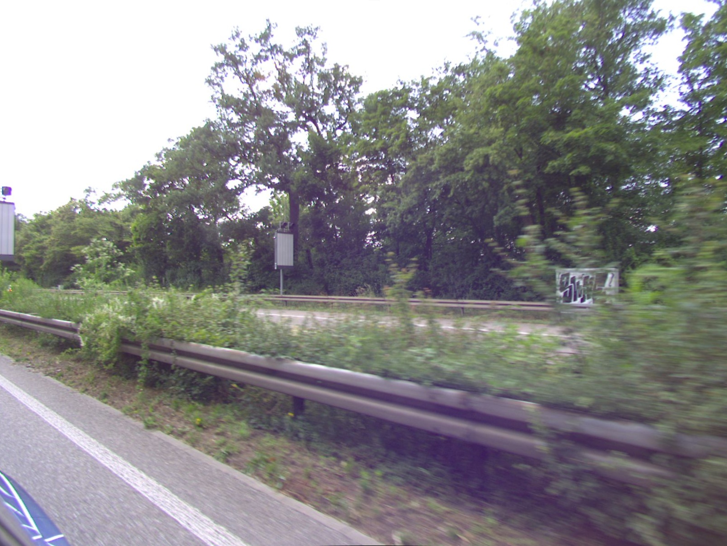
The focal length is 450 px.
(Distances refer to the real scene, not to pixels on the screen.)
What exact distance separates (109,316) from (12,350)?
419cm

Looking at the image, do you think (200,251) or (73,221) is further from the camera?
(73,221)

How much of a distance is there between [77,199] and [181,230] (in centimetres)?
2999

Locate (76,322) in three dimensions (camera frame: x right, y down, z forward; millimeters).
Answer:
(-4833, 807, 7812)

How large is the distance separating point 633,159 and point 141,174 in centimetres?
3675

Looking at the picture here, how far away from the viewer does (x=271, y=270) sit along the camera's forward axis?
33.8m

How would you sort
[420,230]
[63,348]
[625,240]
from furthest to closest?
1. [420,230]
2. [625,240]
3. [63,348]

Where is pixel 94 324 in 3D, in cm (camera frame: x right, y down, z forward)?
(-406, 76, 699)

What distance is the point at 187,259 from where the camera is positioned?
48.2m

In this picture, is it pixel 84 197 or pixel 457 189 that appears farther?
pixel 84 197

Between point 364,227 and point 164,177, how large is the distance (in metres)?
19.8

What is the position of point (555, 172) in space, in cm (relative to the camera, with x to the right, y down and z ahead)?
(786, -400, 1833)

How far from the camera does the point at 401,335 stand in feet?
43.3

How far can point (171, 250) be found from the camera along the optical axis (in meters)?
43.6

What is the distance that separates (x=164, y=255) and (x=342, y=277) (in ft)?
91.9

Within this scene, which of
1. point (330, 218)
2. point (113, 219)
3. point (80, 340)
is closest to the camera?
point (80, 340)

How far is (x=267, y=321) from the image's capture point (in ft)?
21.5

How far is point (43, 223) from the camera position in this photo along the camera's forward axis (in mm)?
74937

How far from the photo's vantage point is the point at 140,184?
39.6 m

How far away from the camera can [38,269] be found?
220 ft

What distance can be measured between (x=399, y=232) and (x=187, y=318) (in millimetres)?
19457

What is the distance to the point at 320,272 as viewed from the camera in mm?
30230

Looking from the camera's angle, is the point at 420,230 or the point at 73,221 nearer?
the point at 420,230
